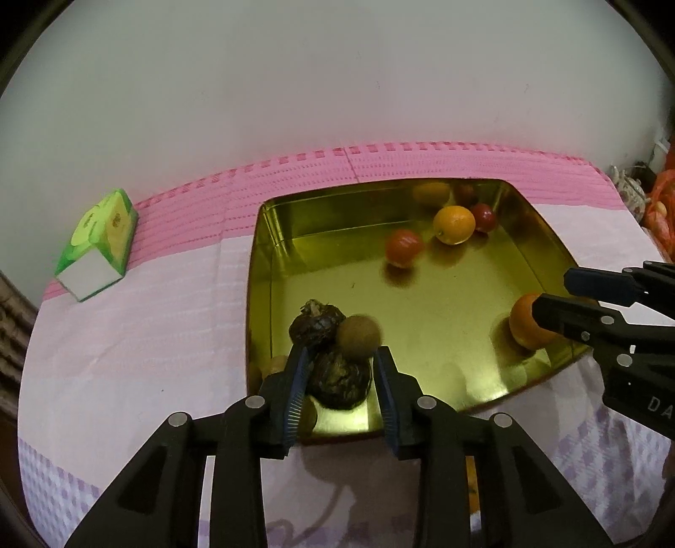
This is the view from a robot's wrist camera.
### If a ripple spread out evenly in all directions from the camera, which object would it pass second, the orange at (453, 223) or the small olive-brown round fruit at (359, 335)?
The orange

### Towing the small olive-brown round fruit at (359, 335) and the orange at (453, 223) away from the lens together, is the small olive-brown round fruit at (359, 335) the trailing one?
Yes

